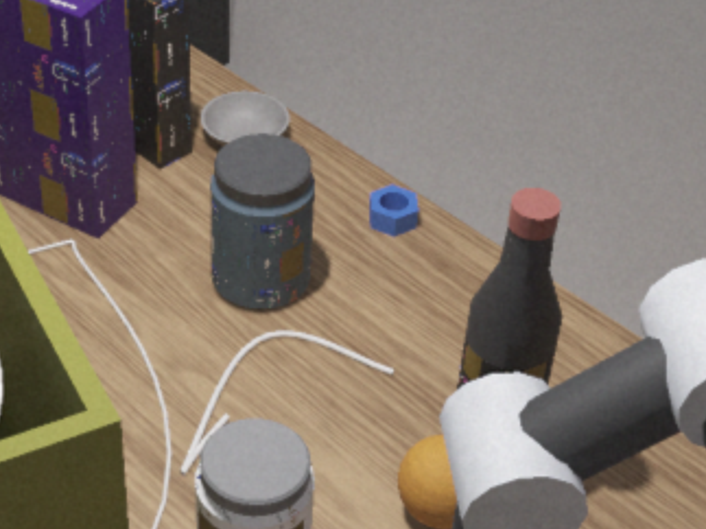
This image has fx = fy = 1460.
From where this photo was taken, how far away is the bowl @ (243, 116), in millimetres? Just the number.
Answer:
1328
how far away is the point at (414, 84) from the camera in this shot
Measure in millimetres. Just the number.
Answer:
2464
Give an estimate of the distance between the bowl @ (243, 116) and the nut @ (385, 208). Measure in millimetres. Just the number.
Answer:
174
Which is farther from the spot the photo was taken from, the point at (149, 508) or the nut @ (385, 208)?
Answer:
nut @ (385, 208)
depth from camera for the point at (84, 186)
Measure in millimetres. Just the number.
Answer:
1170
So how far away from us is the point at (73, 106) in this picture, in millimetres? Just the number.
Answer:
1118
Distance of the point at (1, 429) from the lens, in millimetres? Just the number.
Answer:
1041
Find out if the point at (12, 108) is farther than 600 mm from the camera
Return a boolean.
Answer:
true
